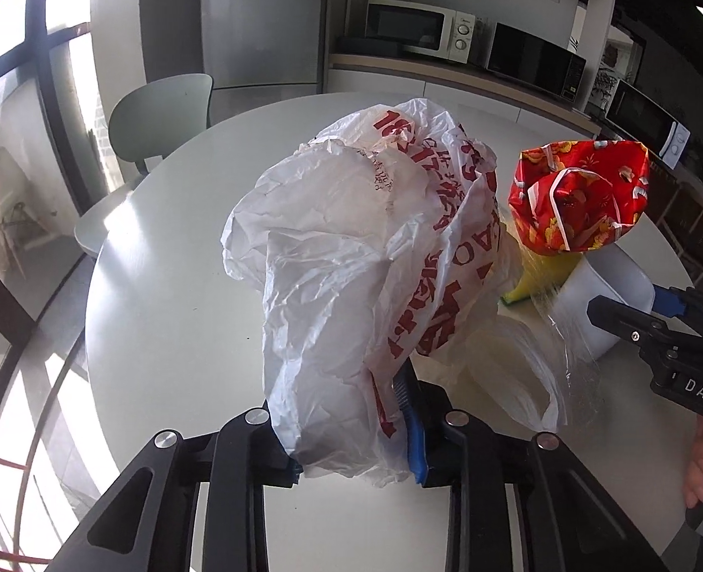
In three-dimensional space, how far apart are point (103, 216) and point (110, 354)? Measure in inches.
About 33.8 in.
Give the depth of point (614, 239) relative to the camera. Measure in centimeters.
Approximately 12.8 cm.
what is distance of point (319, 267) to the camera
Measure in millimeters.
That's 80 mm.
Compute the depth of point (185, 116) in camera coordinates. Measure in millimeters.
It's about 694 mm away.
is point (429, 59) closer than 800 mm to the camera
No.
